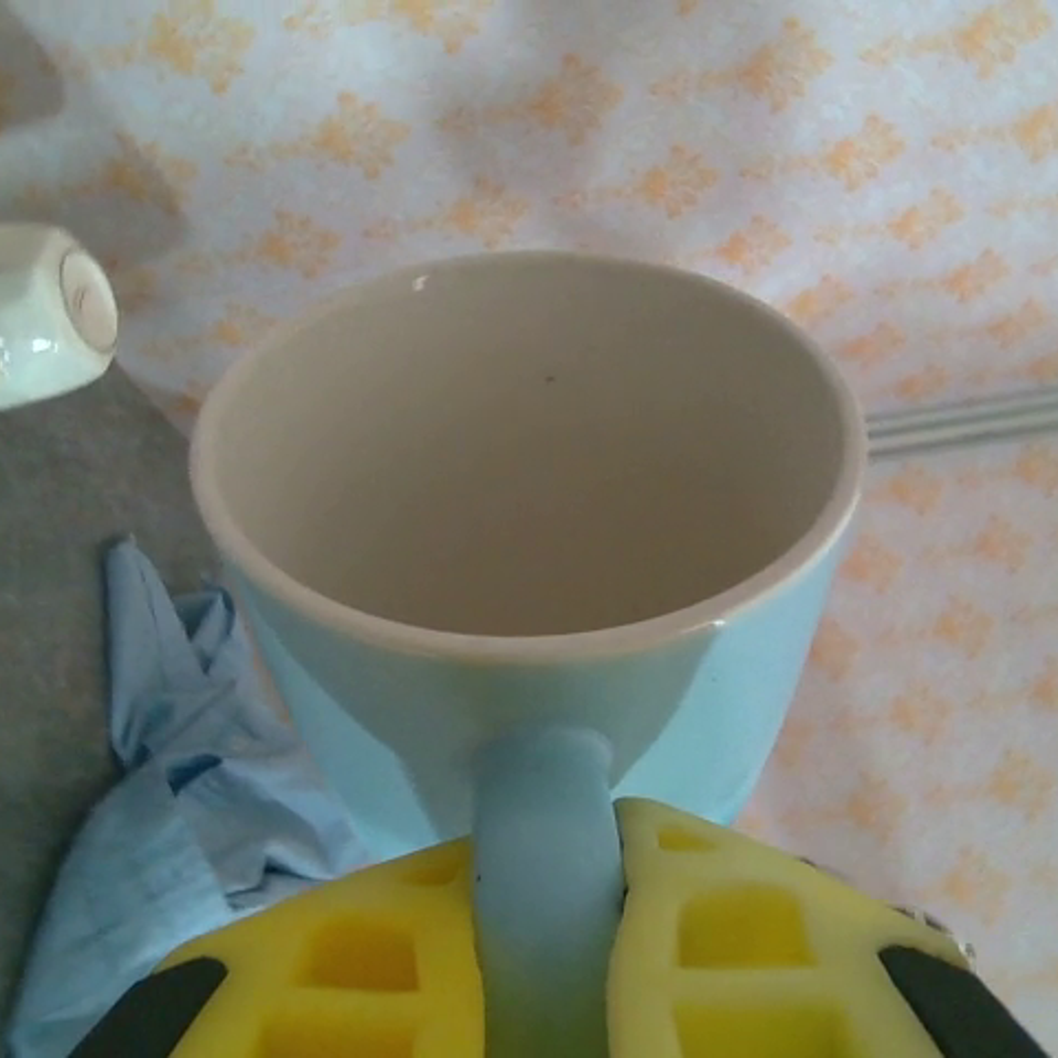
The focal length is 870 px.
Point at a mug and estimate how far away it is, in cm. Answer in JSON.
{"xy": [525, 501], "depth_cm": 15.1}
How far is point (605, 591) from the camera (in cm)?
15.3
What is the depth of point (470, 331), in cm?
14.0
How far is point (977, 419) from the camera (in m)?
0.848
